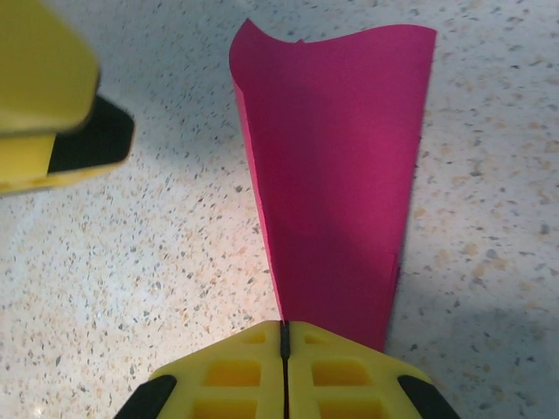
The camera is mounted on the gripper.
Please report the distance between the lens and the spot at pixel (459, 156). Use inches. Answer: 4.7
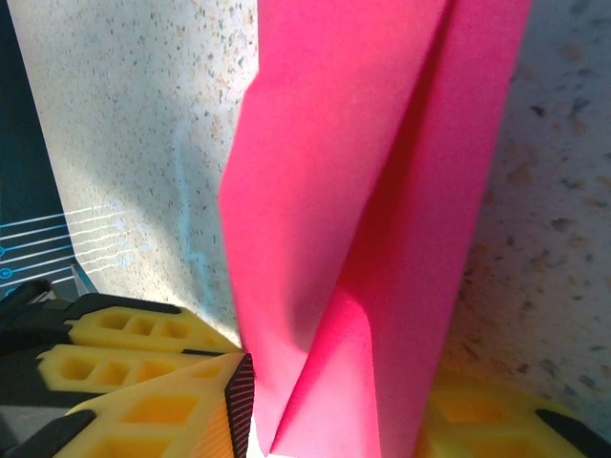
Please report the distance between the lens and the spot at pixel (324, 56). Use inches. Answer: 3.2
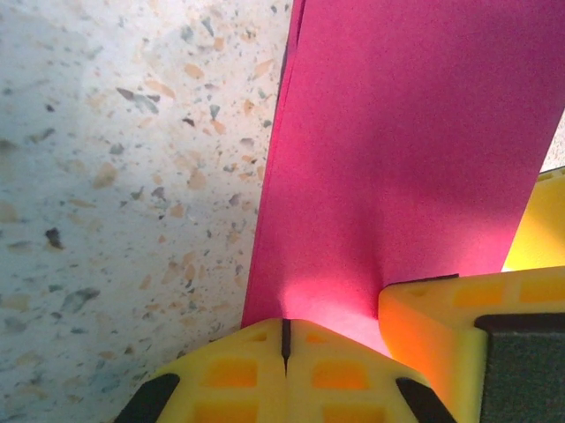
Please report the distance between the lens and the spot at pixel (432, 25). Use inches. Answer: 3.4
